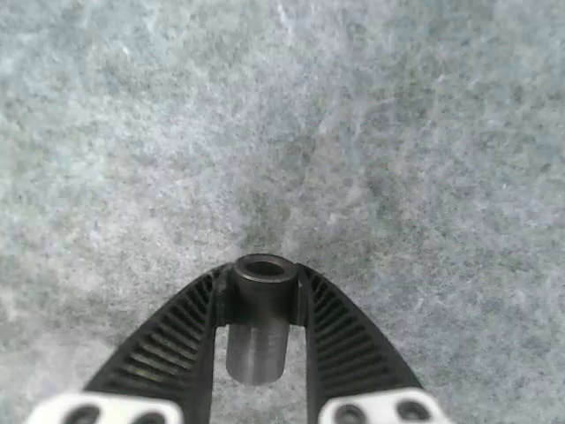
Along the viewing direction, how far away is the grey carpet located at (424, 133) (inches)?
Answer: Approx. 5.0 inches.
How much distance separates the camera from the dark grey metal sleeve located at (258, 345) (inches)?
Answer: Approx. 4.6 inches.
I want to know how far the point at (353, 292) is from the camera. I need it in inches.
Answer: Approx. 5.4 inches.
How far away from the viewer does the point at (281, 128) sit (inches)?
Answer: Approx. 5.0 inches.
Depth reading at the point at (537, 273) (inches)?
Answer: Approx. 5.4 inches.
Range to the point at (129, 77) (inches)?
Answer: Approx. 4.9 inches.
